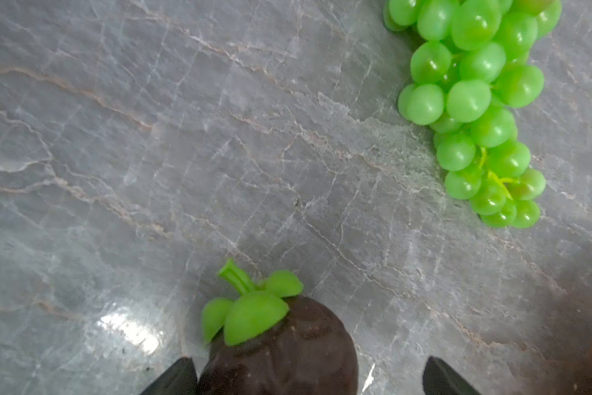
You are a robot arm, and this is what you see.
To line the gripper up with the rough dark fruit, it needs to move 1.0 cm left.
